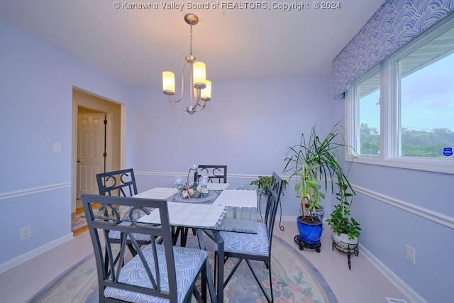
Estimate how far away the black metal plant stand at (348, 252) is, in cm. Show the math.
Endpoints: (350, 244), (350, 270)
Real size ~ 27.3 cm
Size in the image = 270 - 244 = 26 px
Focal length ~ 170 px
Depth = focal length * real size / size in the image = 170 * 27.3 / 26 = 178.5 cm
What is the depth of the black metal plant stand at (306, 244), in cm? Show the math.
Endpoints: (294, 240), (320, 248)
Real size ~ 32.1 cm
Size in the image = sqrt((320 - 294)**2 + (248 - 240)**2) = 27 px
Depth = focal length * real size / size in the image = 170 * 32.1 / 27 = 202.1 cm
